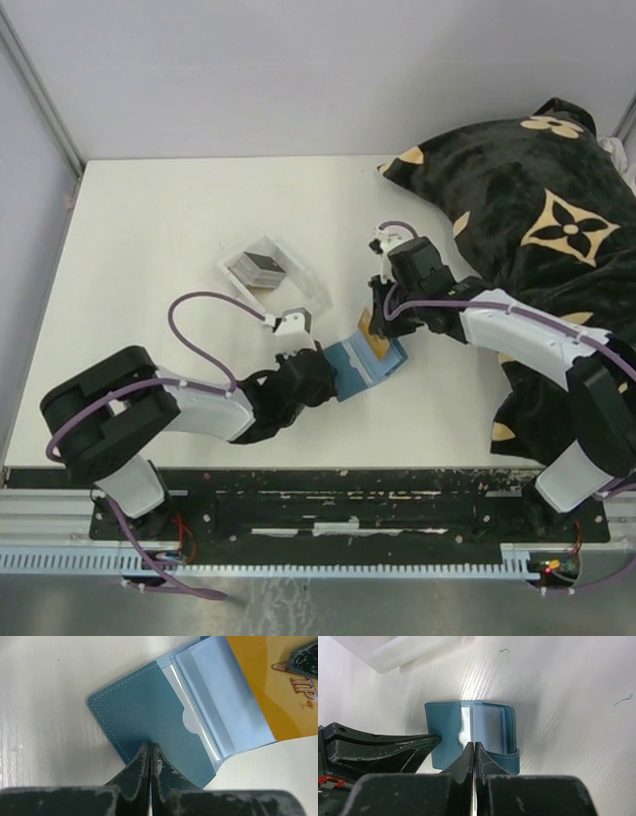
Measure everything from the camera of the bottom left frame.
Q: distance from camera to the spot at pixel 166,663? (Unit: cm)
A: I'd estimate 16.2 centimetres.
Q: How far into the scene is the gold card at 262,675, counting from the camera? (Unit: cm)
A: 13.3 centimetres.
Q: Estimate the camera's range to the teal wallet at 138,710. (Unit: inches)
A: Estimated at 5.9 inches.
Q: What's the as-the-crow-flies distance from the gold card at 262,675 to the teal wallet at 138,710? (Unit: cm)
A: The distance is about 8.3 centimetres.
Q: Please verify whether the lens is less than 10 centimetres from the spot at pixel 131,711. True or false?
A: false
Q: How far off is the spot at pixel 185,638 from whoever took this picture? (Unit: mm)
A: 175 millimetres.
